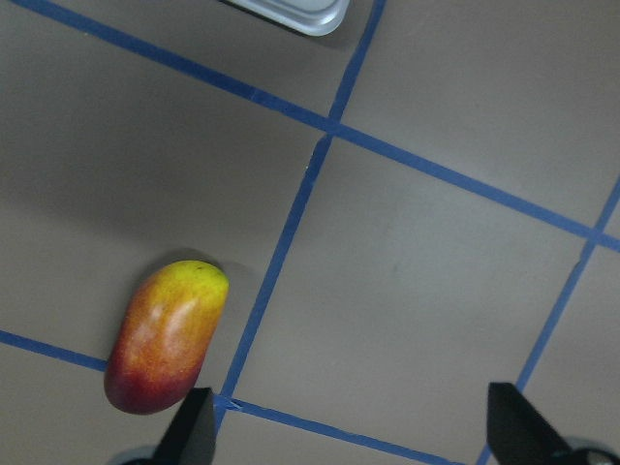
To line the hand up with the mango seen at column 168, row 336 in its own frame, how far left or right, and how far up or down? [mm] 108 millimeters to the left, 25 millimeters down
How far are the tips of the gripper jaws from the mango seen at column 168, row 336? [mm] 172 millimeters
